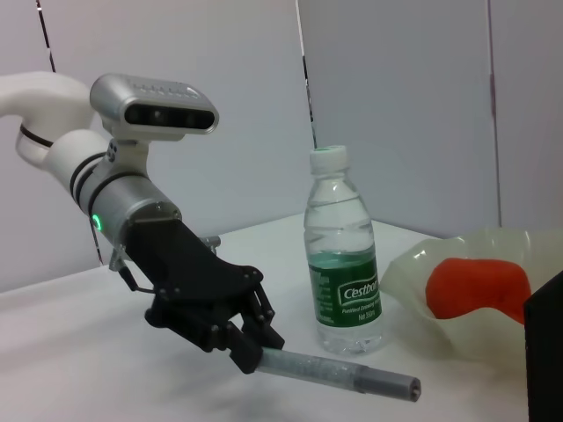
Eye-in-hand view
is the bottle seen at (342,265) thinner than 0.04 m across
No.
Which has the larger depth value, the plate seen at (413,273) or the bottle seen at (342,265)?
The plate.
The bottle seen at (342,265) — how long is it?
Around 0.178 m.
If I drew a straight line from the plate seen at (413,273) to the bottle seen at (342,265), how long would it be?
Around 0.110 m.
